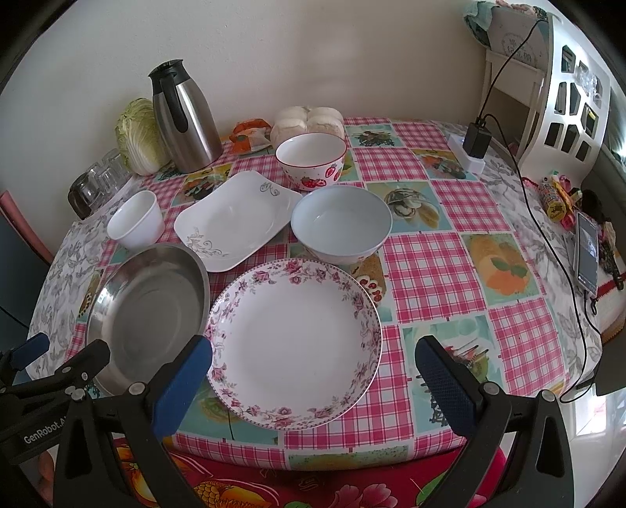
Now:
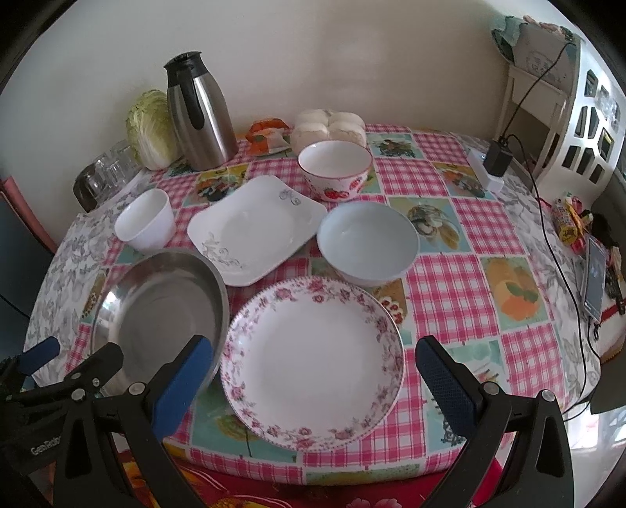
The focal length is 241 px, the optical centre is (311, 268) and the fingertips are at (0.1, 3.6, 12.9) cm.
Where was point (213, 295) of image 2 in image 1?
[198, 285]
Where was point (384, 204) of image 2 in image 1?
[359, 189]
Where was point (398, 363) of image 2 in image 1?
[376, 338]
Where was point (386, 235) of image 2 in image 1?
[360, 215]
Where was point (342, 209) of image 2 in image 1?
[316, 195]
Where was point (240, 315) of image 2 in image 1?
[221, 298]
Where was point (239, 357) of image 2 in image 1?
[220, 340]
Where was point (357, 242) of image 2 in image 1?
[332, 223]
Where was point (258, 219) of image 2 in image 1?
[240, 212]
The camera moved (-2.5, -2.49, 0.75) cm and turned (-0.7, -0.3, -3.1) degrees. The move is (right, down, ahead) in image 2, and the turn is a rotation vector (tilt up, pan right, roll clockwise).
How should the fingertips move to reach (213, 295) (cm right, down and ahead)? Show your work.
Same point in image 1: (198, 285)
Lens distortion: too large to triangulate
Depth ≈ 27.9 cm
Right of the camera ≈ -12.1 cm
Down from the camera ≈ 3.4 cm
From the fingertips = (right, down, depth) - fingertips = (-12.1, 3.4, 27.9) - (0.1, 3.6, 12.9) = (-12.2, -0.2, 15.0) cm
Is that point where the fingertips would close? no
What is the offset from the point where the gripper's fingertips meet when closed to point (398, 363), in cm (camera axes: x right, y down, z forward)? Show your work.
Same point in image 1: (376, 338)
Lens distortion: too large to triangulate
Depth ≈ 20.6 cm
Right of the camera ≈ 8.3 cm
Down from the camera ≈ 9.0 cm
From the fingertips = (right, down, depth) - fingertips = (8.3, 9.0, 20.6) - (0.1, 3.6, 12.9) = (8.2, 5.4, 7.7) cm
Is that point where the fingertips would close? no
